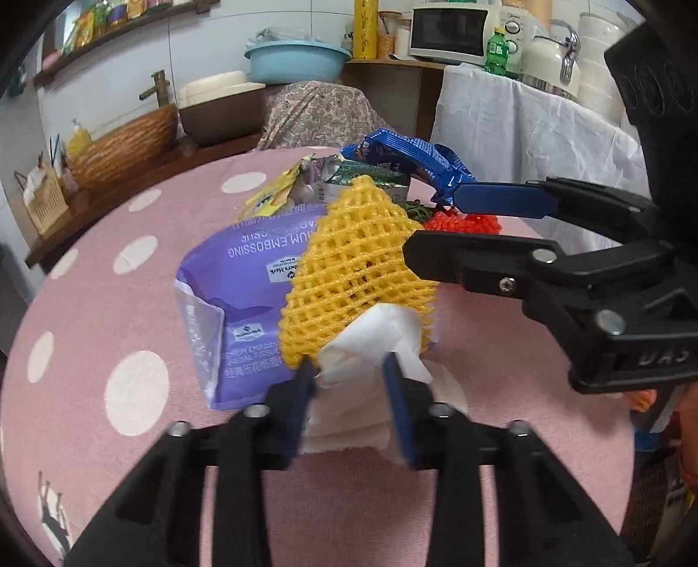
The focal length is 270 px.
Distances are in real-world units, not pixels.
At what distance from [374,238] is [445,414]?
0.278 ft

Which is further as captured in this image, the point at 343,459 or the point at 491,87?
the point at 491,87

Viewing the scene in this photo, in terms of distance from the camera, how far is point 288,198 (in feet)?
0.643

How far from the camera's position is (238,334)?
160 millimetres

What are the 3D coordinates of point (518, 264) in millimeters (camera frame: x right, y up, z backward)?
(49, 8, -66)

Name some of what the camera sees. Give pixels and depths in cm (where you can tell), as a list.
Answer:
- yellow foam net (354, 270)
- pink polka-dot table (131, 305): 19.3 cm
- purple tissue pack (244, 279): 15.2 cm
- crumpled white tissue (367, 344): 11.7 cm

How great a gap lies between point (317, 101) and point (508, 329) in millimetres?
723

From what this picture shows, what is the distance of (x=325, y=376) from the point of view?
113 millimetres

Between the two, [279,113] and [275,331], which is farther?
[279,113]

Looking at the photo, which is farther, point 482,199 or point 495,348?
point 495,348

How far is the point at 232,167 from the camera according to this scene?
0.394 metres

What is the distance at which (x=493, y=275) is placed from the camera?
6.9 cm

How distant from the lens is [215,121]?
481mm

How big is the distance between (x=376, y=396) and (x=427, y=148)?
18.7cm

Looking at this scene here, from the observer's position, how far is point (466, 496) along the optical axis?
0.141ft

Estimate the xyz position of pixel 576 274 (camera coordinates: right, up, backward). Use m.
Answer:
(0.058, 0.005, -0.050)

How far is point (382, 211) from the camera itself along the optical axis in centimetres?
12.7

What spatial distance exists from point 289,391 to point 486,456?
0.234ft
